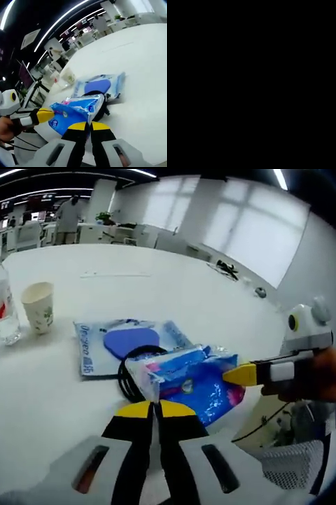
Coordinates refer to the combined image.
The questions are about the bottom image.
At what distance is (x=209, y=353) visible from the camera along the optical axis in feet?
0.651

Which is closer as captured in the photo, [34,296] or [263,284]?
[34,296]

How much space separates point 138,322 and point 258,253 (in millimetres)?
2567

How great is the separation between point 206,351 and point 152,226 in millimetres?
4404

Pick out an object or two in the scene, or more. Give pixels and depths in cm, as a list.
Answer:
- flat pale-blue plastic wipes pack [130,344]: 26.4 cm

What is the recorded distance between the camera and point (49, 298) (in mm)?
185

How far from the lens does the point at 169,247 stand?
1.571 metres

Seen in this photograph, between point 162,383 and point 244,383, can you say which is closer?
point 162,383

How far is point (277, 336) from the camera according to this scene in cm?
66.0

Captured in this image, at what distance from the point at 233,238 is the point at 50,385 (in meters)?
2.964

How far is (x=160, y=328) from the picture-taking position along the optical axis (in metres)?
0.335

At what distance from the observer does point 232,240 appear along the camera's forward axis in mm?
2078

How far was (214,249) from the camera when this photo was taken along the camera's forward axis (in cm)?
238.9

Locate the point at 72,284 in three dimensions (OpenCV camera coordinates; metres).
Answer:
(-0.285, -0.161, 0.361)

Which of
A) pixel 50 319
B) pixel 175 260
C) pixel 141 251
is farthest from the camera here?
pixel 175 260

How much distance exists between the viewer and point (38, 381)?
154 millimetres

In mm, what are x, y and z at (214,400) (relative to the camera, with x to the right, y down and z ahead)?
(55, 74, 158)

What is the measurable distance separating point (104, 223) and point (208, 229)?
7.366ft
